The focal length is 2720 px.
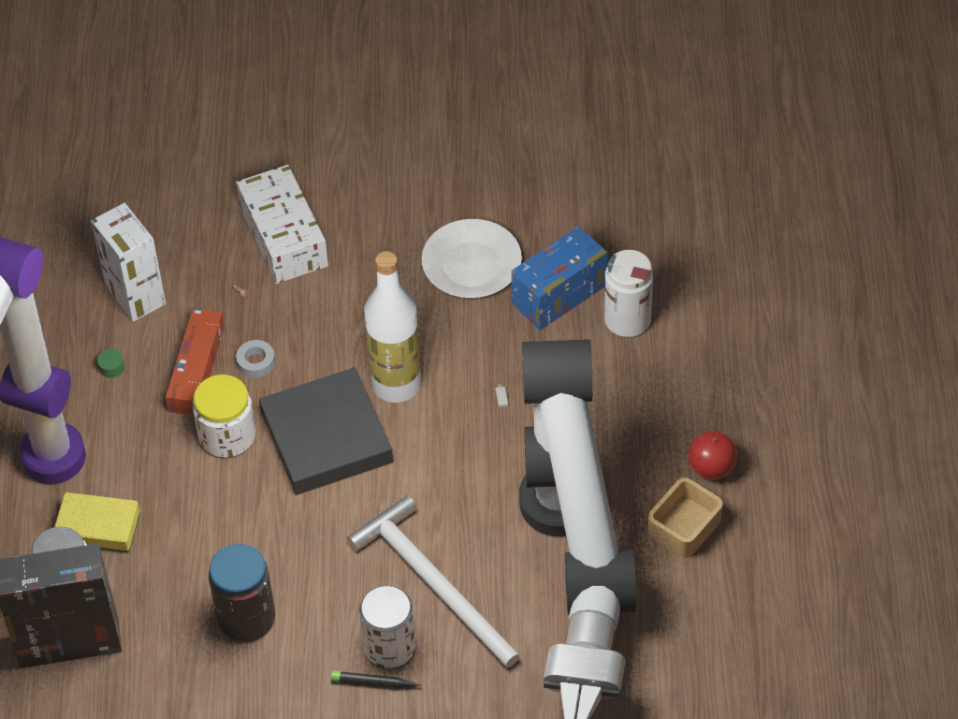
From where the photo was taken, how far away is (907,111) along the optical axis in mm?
4413

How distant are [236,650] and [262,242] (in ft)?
2.297

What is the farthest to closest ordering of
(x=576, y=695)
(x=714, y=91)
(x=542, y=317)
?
1. (x=714, y=91)
2. (x=542, y=317)
3. (x=576, y=695)

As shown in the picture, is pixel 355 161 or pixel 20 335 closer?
pixel 20 335

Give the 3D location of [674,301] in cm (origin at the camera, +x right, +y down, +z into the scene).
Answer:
(30.1, -8.9, 419.8)

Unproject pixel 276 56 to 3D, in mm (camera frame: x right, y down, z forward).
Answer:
(-336, -503, 4516)

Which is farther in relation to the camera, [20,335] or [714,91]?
[714,91]

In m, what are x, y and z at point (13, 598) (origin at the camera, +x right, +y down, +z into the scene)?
(-0.633, 0.325, 3.697)

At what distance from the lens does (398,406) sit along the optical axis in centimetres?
409.5

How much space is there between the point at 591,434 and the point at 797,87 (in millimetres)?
935

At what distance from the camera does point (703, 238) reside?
4.270 m

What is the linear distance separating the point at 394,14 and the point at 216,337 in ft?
2.416

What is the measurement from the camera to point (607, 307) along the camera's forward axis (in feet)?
13.539

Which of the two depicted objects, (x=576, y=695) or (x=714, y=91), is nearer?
(x=576, y=695)

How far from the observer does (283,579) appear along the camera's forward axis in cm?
392.2

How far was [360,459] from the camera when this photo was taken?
13.111 ft

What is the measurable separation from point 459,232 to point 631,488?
538 millimetres

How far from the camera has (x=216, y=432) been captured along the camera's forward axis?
399.1 cm

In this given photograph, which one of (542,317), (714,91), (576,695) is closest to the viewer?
(576,695)

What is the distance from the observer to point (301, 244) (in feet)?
13.767

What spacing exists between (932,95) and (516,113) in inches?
26.68

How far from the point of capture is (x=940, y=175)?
14.216ft

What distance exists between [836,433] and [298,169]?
3.205 feet
